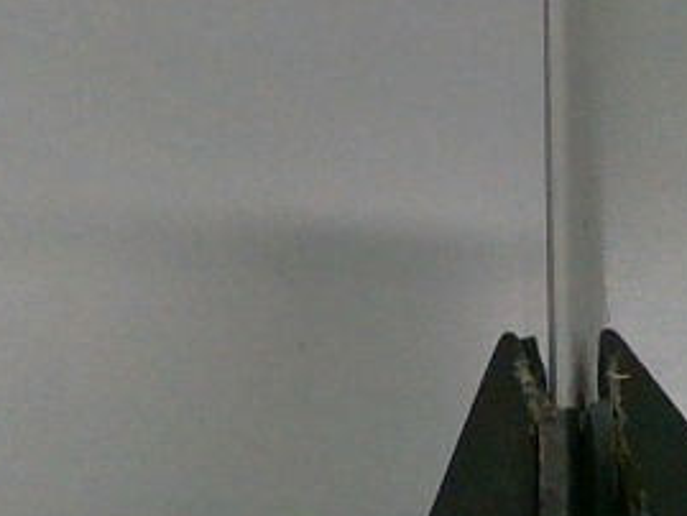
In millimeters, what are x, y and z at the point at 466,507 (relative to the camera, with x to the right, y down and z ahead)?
(9, 18, 76)

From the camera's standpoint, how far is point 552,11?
11.2 cm

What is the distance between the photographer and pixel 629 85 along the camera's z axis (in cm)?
11.6

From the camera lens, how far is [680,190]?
112 mm

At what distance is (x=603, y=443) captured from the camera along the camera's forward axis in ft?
0.280

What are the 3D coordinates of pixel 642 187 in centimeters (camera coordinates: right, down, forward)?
(3.4, -0.8, 11.4)

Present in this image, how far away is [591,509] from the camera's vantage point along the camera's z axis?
91mm

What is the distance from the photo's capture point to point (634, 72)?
0.116m

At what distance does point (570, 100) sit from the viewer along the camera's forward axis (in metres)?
0.123

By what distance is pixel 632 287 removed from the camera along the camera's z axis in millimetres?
111

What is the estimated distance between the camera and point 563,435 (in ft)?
0.287
